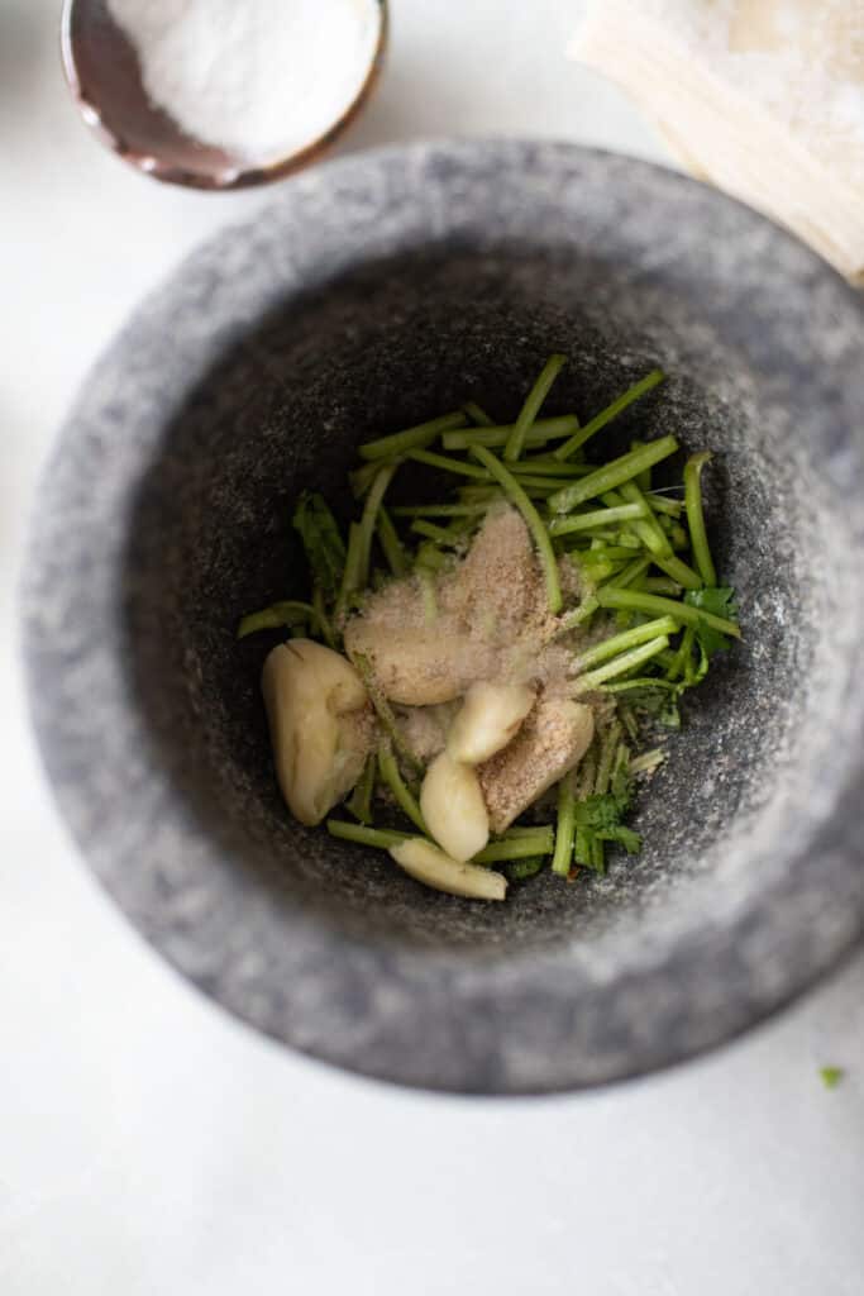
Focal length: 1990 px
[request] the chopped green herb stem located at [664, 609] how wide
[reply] 0.3 centimetres
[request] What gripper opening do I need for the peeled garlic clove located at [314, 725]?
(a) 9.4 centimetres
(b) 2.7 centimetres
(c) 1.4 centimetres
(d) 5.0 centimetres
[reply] c
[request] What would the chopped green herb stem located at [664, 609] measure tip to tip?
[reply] 2.4 centimetres
